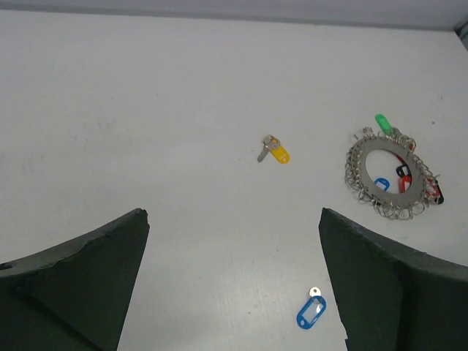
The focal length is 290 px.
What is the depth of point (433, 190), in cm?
49.0
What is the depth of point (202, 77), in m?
0.486
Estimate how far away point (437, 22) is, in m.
0.702
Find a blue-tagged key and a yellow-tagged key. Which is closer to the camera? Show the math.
Blue-tagged key: at (311, 314), depth ≈ 37.0 cm
Yellow-tagged key: at (276, 151), depth ≈ 45.7 cm
Depths: 37.0 < 45.7
Closer to the camera: blue-tagged key
